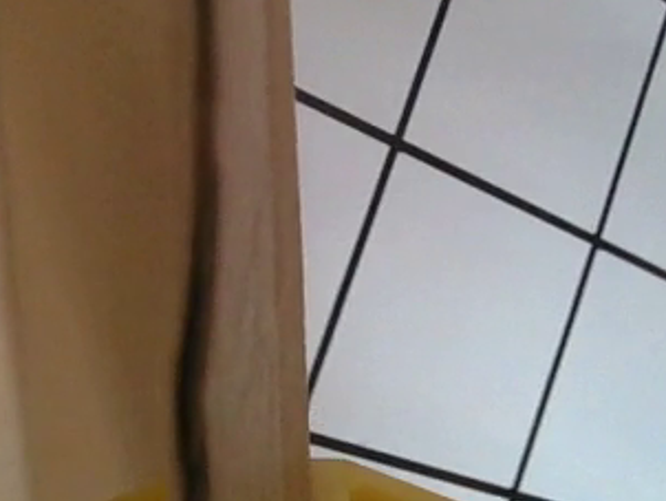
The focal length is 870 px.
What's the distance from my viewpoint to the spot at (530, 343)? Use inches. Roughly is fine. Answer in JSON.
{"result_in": 13}
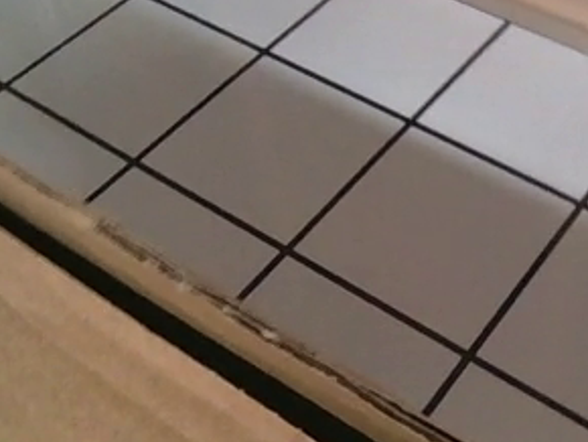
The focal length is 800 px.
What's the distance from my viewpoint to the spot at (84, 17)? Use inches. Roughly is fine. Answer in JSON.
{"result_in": 20}
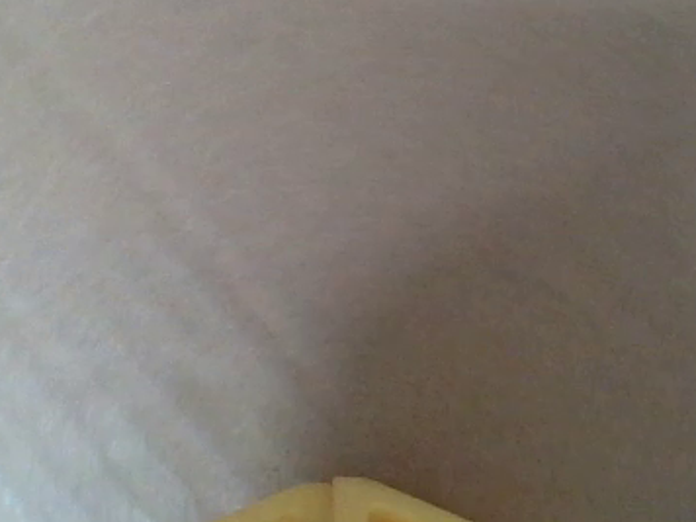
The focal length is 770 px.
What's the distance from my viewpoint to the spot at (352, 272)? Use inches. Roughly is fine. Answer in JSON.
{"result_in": 4}
